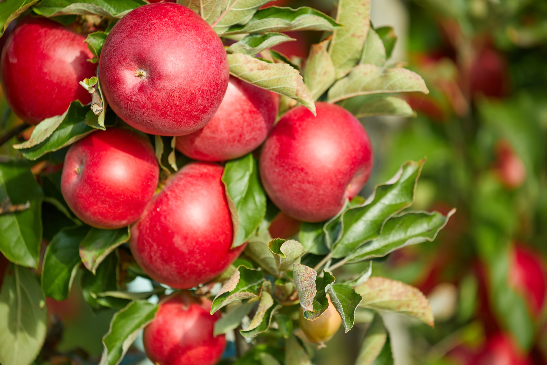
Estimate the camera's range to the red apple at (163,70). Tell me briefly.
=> Estimated at 35.9 centimetres.
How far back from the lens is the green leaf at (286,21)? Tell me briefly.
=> 39.2 centimetres.
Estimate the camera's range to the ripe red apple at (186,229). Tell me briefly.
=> Roughly 40.4 centimetres.
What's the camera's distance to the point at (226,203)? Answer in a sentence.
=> The point at (226,203) sits about 41.6 centimetres away.
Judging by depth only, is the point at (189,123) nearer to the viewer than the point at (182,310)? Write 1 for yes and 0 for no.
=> 1
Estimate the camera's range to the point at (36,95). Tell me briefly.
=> About 39.9 centimetres.
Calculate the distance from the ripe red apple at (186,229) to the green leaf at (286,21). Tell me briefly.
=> Just about 13.3 centimetres.
